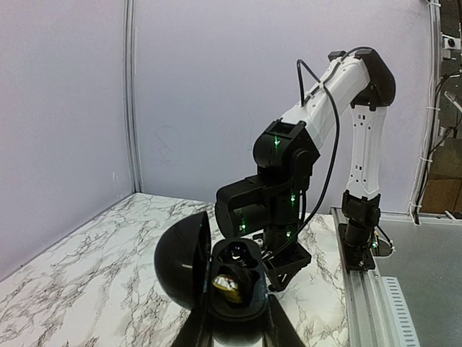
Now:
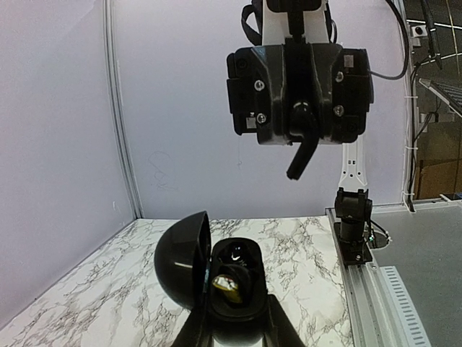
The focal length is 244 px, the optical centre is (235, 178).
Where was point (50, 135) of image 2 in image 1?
[56, 96]
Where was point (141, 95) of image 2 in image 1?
[156, 65]
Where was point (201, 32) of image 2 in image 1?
[228, 8]
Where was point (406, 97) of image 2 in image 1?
[429, 107]
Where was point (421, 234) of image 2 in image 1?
[424, 248]
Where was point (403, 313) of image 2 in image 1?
[401, 328]
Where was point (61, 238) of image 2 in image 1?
[55, 204]
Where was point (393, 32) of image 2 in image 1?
[425, 40]
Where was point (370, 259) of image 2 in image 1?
[373, 267]
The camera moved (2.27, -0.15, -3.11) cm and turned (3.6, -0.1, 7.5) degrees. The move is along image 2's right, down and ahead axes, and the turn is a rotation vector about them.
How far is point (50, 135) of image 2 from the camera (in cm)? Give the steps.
Match in image 1: (56, 96)
Lens distortion: too large to triangulate
Depth by eye: about 56.4 cm
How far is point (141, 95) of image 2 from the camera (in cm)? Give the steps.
Match in image 1: (156, 65)
Lens distortion: too large to triangulate
Depth by eye: about 81.7 cm
